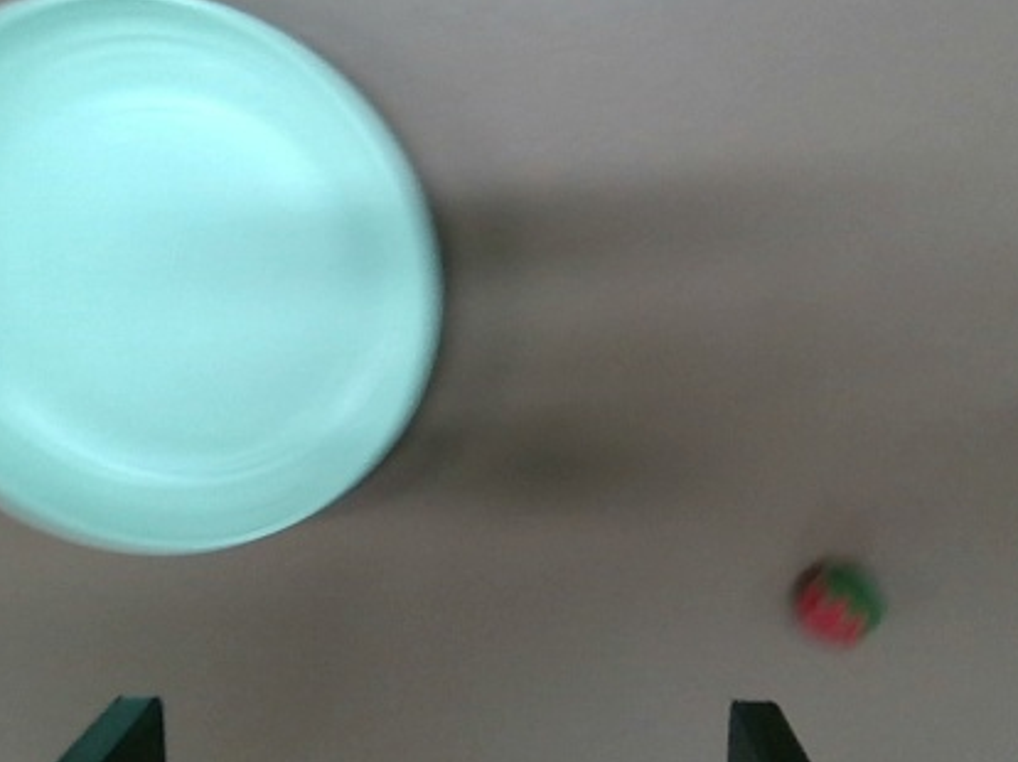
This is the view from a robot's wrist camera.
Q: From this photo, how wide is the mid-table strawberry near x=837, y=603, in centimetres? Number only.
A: 3.4
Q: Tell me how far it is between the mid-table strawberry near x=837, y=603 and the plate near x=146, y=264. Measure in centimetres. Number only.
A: 29.4
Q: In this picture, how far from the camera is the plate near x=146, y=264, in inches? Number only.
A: 13.5
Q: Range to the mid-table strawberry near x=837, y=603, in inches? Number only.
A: 14.8
